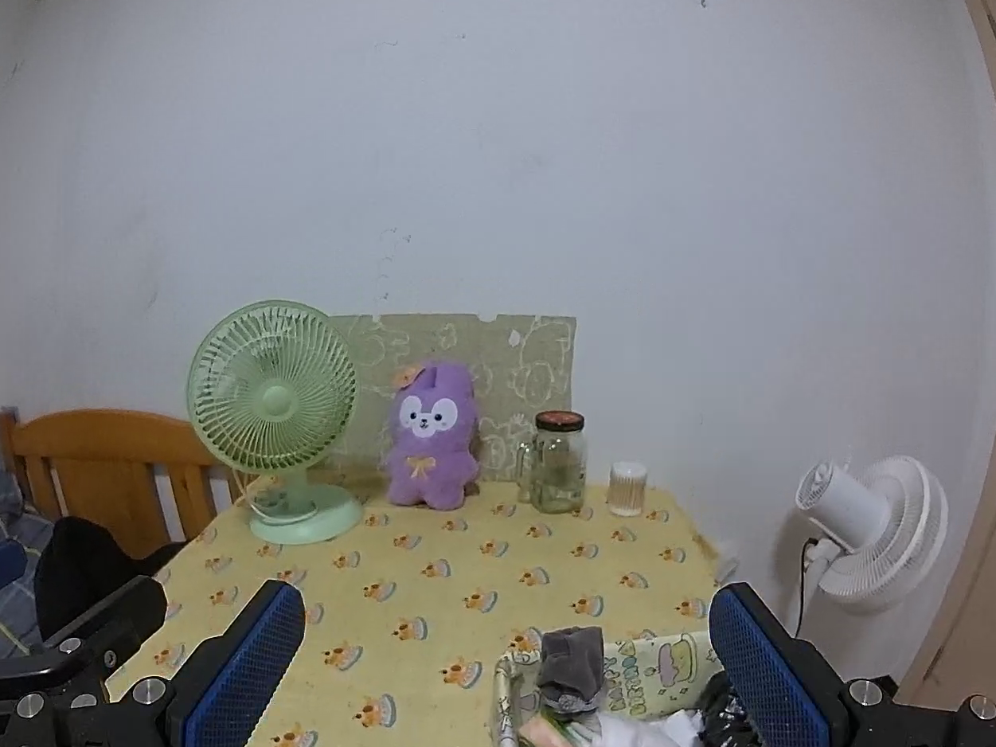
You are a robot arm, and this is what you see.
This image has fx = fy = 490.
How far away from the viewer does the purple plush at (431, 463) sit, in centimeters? 70.8 centimeters
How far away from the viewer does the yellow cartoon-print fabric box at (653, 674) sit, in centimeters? 31.5 centimeters
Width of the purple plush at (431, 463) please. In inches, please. 4.7 inches
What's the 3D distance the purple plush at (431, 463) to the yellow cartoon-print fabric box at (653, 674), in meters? 0.468 meters
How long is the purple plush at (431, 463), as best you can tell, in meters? 0.224 meters
